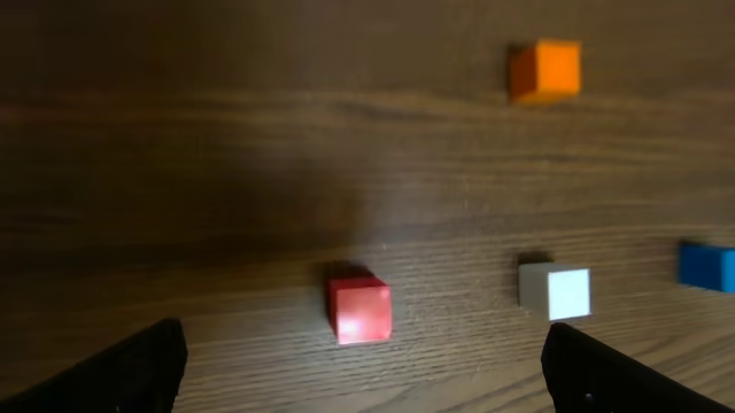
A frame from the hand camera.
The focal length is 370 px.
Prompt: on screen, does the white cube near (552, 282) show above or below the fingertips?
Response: above

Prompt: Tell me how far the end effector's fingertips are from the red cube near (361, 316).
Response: approx. 7.7 centimetres

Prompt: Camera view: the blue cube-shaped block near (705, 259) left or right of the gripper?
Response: right

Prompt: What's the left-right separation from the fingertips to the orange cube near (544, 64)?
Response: right: 9.0 centimetres

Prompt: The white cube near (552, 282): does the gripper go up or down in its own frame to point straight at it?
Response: down

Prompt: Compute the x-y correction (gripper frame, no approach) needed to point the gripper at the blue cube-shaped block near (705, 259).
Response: right: 21.0 centimetres / down: 5.9 centimetres

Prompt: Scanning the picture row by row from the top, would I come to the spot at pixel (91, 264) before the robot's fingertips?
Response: yes

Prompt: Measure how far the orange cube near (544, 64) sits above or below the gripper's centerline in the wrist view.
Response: up: 5.4 centimetres

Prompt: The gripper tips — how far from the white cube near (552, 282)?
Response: approx. 14.3 centimetres

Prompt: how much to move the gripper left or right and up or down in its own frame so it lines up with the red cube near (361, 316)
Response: left: 0.3 centimetres / down: 4.7 centimetres

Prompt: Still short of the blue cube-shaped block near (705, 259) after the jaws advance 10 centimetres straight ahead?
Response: yes

